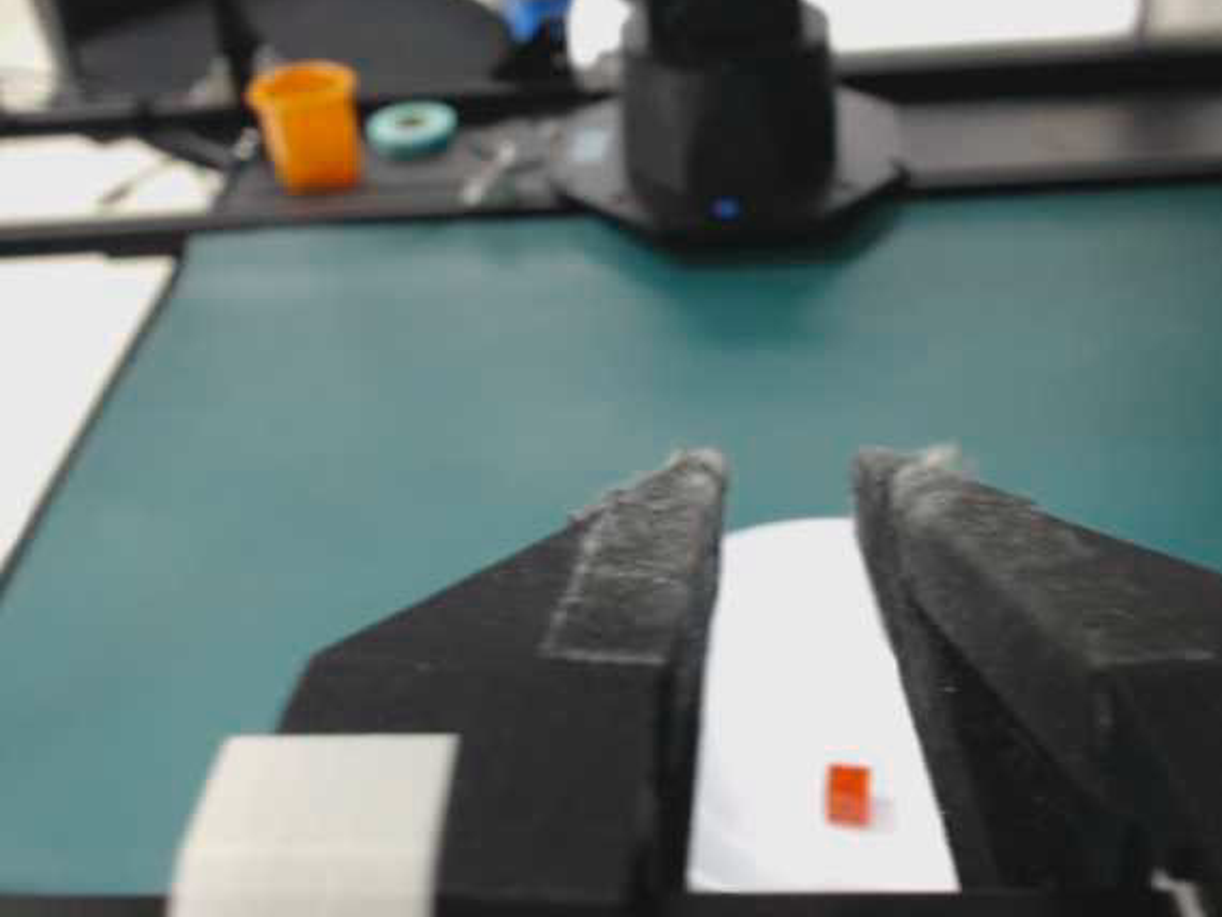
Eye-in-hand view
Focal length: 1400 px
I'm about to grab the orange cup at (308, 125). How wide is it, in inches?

2.2 in.

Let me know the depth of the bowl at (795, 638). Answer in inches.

18.4 in.

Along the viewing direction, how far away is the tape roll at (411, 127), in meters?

0.861 m.

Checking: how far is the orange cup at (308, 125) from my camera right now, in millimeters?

790 mm.

